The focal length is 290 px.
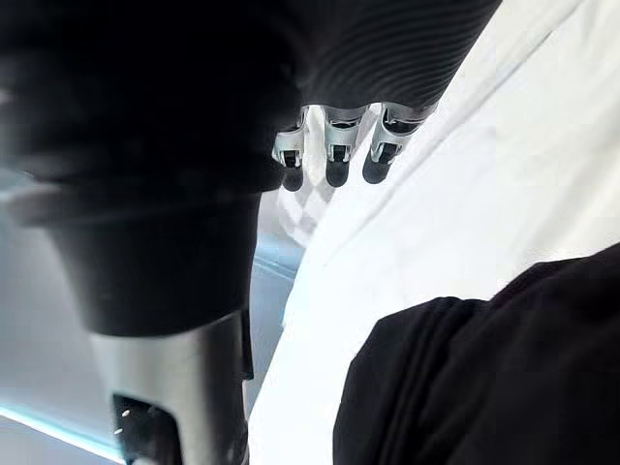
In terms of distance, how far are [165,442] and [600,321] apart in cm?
8.2

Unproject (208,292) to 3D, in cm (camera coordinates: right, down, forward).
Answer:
(-1.7, 0.9, 5.4)

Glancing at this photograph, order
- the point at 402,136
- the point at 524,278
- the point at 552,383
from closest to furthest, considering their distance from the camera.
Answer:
1. the point at 552,383
2. the point at 524,278
3. the point at 402,136

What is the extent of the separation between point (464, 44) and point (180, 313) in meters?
0.099

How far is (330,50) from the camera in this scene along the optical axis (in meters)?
0.067

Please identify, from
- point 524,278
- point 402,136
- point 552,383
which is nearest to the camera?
point 552,383

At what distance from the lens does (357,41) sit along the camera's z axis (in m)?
0.067

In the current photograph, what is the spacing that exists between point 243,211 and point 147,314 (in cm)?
2.5

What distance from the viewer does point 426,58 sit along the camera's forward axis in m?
0.078

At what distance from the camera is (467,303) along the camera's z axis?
2.57 inches

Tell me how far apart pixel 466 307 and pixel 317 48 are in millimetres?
64

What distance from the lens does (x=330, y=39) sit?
0.206 feet

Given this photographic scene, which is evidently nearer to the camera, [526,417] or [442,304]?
[526,417]

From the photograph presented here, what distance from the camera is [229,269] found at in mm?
57

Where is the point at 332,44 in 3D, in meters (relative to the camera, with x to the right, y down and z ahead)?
(0.007, -0.044, 0.065)

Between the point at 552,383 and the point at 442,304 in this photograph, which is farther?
the point at 442,304

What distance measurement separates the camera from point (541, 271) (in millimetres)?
62

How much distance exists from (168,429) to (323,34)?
0.286 feet

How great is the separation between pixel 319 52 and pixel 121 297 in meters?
0.064

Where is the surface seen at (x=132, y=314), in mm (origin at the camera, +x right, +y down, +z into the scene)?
(-31, 13, 53)

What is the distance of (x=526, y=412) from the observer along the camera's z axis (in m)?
0.043

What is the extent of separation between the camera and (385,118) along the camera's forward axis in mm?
135

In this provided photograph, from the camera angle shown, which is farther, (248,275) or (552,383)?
(248,275)
